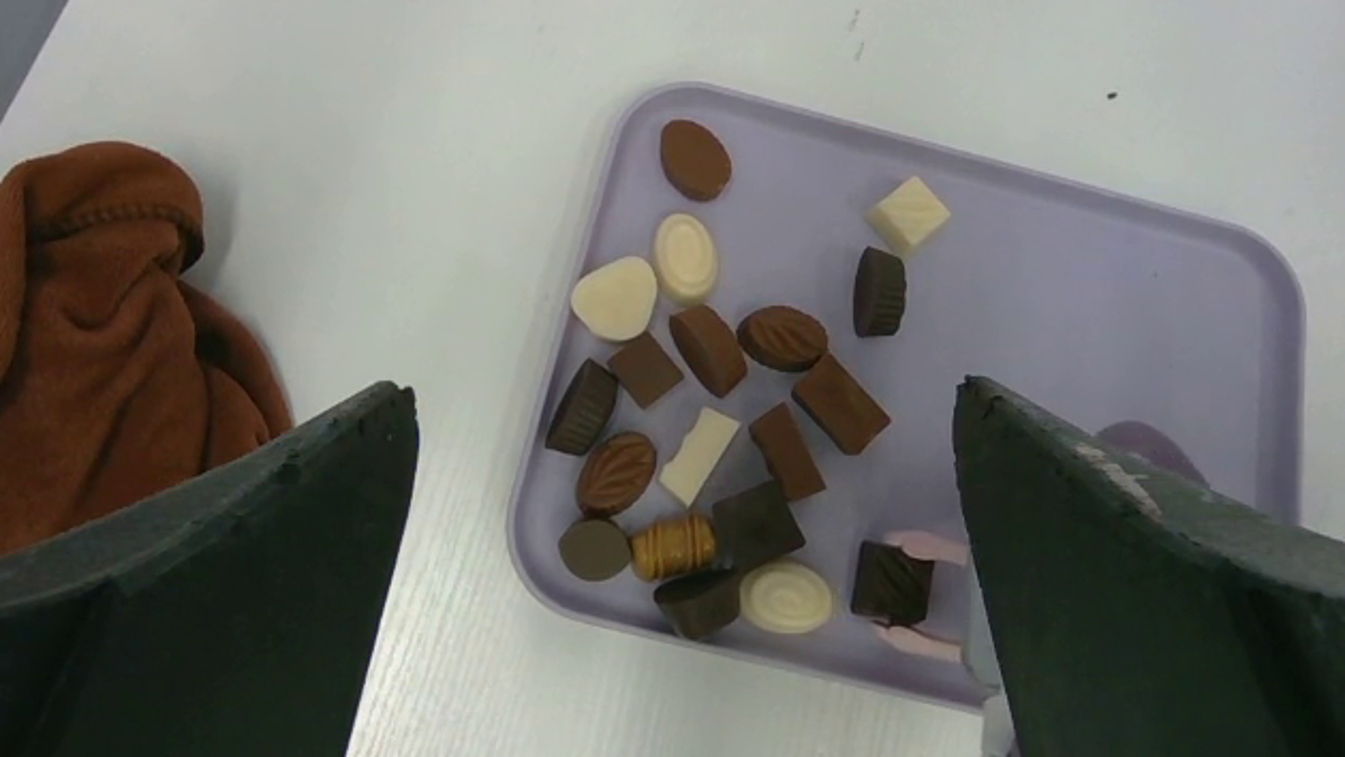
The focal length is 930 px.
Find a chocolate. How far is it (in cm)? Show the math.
Location: (835, 398)
Opposite edges: (809, 373), (872, 440)
Span in the image = sqrt((872 - 809)^2 + (440 - 373)^2) = 92 px
Physical span: about 3.5 cm
Depth = focal length * physical span / span in the image = 930 * 3.5 / 92 = 35.4 cm
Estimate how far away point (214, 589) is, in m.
0.09
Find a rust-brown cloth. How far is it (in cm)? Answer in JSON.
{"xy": [28, 366], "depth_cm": 28.5}
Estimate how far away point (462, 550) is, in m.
0.34
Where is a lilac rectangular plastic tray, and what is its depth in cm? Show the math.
Location: (1117, 302)
Opposite edges: (857, 682), (995, 163)
Span in the image = sqrt((995 - 857)^2 + (682 - 163)^2) = 537 px
Physical span: about 22.2 cm
Depth = focal length * physical span / span in the image = 930 * 22.2 / 537 = 38.4 cm
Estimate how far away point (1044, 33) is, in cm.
43.6
